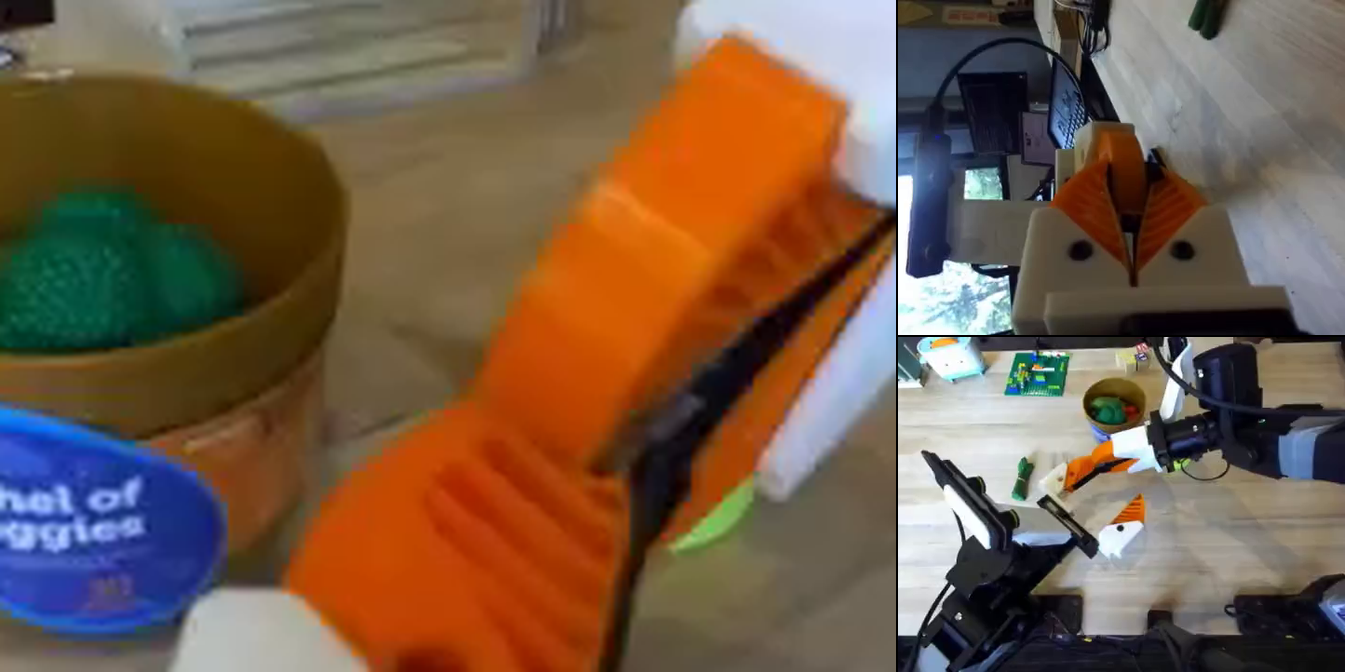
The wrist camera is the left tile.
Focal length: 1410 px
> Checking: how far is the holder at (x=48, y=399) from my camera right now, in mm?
Looks like 305 mm.
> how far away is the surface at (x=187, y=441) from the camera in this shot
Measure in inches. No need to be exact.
It's about 13 in away.
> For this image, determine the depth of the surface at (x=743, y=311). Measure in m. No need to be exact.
About 0.17 m.
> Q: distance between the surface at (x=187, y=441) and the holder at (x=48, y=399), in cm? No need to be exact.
I'd say 3 cm.
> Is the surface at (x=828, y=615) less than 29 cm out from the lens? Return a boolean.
false
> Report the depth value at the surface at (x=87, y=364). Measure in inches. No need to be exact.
It's about 12 in away.
